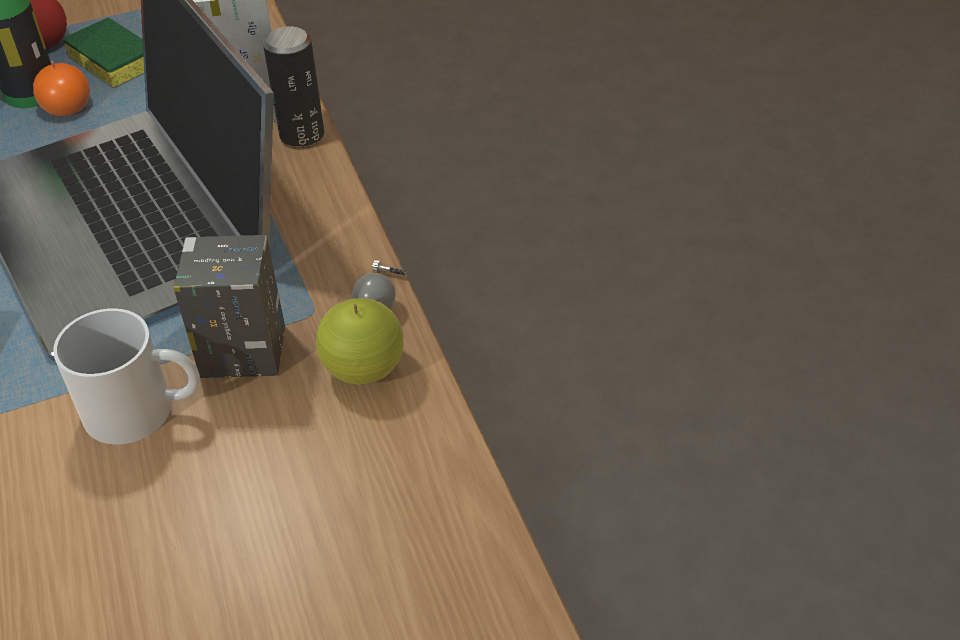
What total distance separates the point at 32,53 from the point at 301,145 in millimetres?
348

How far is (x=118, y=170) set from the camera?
4.198ft

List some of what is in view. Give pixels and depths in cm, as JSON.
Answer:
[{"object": "bolt", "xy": [380, 267], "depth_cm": 116.5}, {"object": "mug", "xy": [125, 389], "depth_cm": 97.7}]

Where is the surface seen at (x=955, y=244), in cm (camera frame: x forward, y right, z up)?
(247.7, 104.2, 16.5)

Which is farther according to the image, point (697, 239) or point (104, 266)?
point (697, 239)

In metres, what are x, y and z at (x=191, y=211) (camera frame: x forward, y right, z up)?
(1.227, -0.313, 0.118)

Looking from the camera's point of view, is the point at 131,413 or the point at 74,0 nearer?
the point at 131,413

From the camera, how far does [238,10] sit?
125.1 centimetres

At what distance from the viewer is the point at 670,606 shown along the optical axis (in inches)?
73.66

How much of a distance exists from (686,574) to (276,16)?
1116 mm

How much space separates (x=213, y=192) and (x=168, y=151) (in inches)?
4.70

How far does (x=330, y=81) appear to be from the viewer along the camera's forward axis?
296.4 centimetres

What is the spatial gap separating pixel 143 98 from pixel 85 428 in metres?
0.531

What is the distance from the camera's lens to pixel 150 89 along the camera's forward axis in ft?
4.346

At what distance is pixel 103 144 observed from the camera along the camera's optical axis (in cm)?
131.4

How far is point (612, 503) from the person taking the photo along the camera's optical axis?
2.017m

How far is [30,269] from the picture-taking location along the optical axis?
1.168 m

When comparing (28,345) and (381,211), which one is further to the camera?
(381,211)
